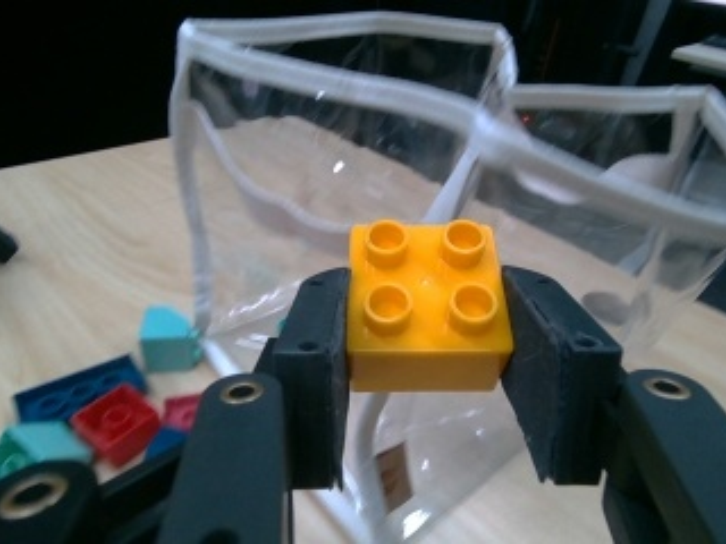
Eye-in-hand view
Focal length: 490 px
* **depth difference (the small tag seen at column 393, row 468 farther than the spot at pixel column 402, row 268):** 12.2 cm
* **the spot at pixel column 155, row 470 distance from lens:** 6.4 cm
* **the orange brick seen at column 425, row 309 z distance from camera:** 9.9 cm
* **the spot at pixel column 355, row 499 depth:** 25.9 cm
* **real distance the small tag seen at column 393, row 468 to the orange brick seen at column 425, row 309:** 16.0 cm
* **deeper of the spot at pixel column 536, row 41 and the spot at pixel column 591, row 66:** the spot at pixel column 536, row 41
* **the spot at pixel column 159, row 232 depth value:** 46.4 cm
